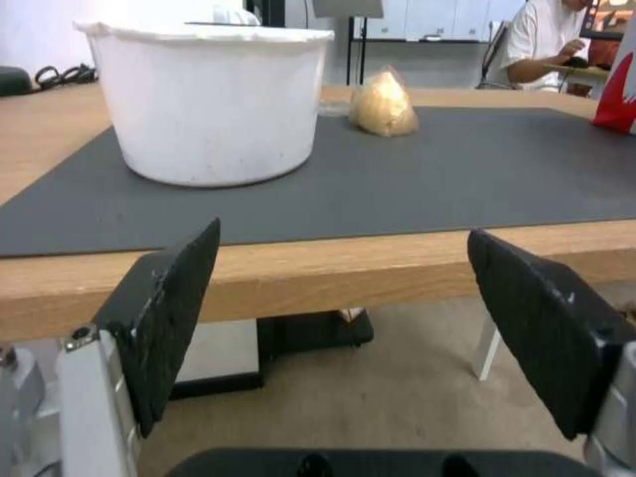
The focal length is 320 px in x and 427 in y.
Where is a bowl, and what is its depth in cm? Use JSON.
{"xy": [206, 112], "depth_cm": 24.9}
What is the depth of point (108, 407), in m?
0.063
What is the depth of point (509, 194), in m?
0.311
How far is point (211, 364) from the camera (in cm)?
108.0
